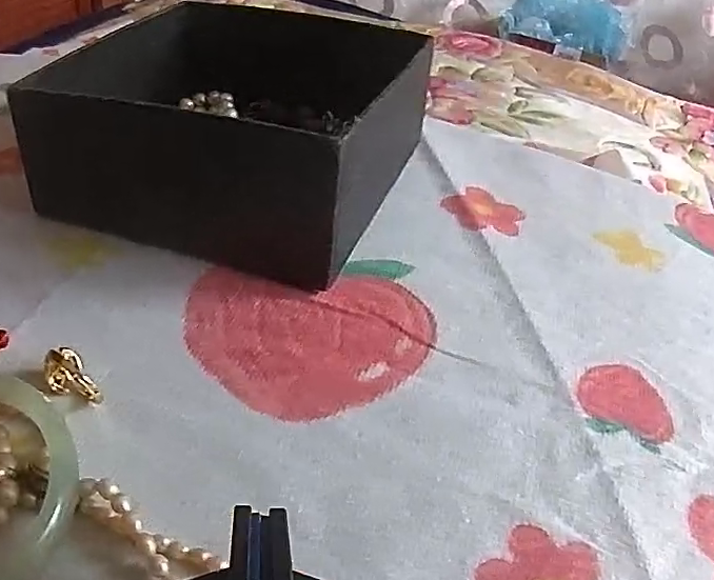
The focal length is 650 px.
Along the viewing direction, how far away is the spot at pixel 601,41? Round it. -> 173cm.
What depth does the camera see the spot at pixel 436,495 at? Round it. -> 16cm.
Measure how far the spot at pixel 436,495 and the spot at pixel 601,41 are from each other. Round it. -> 191cm.
How far away from the viewer does the spot at pixel 568,2 sit? Round it. -> 178cm.
I want to know how far the spot at pixel 291,36 is from the camera. Round it. -> 28cm.
what is distance between the spot at pixel 264,301 and the spot at pixel 291,36
Round it. -> 14cm.
Distance of the spot at pixel 264,301 from the lens? Round it. -> 21cm.
